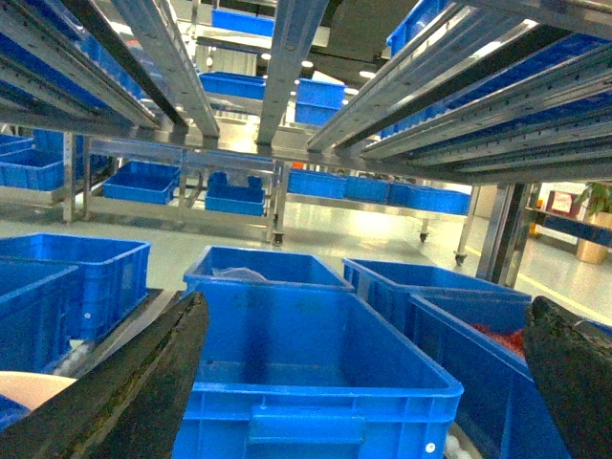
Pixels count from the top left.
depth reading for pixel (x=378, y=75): 48.2 centimetres.
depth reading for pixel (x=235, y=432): 34.5 centimetres.
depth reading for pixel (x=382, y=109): 59.6 centimetres.
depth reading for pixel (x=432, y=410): 36.9 centimetres.
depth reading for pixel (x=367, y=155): 111.7 centimetres.
